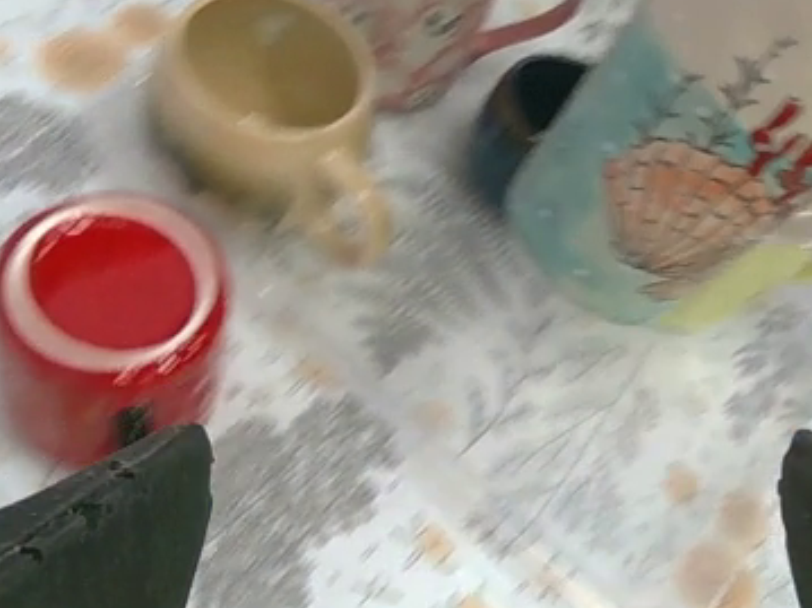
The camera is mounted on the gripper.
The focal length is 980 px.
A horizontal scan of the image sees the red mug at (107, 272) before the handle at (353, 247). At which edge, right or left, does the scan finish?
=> right
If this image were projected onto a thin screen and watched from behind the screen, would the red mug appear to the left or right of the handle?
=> right
